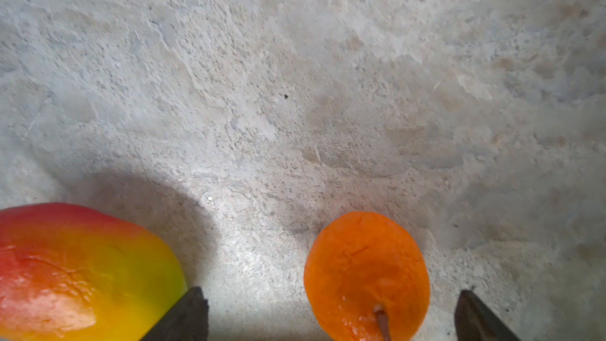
Determine the left-right offset of the mango at (61, 278) from the fingertips. Answer in mm. Roughly is fine. Positive means right. -100
Relative to my gripper, is the small round orange fake fruit at (364, 267) on the left or the right? right
How far is the mango at (61, 278) from where the picture was taken, in mm? Roughly is fine. 109
By how much should the gripper move forward to bring its tips level with the small round orange fake fruit at (364, 267), in mm? Roughly is fine. 15
